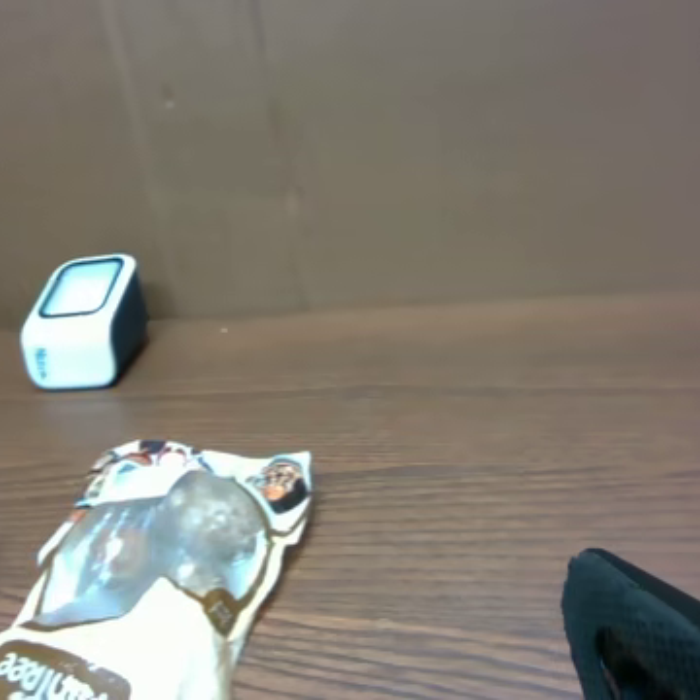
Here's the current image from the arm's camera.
8 centimeters forward along the gripper axis — would that still leave it short of the tan packet? True or false?
=> true
how far left or right do the fingers have to go to be in line with the tan packet
=> left: 4.6 centimeters
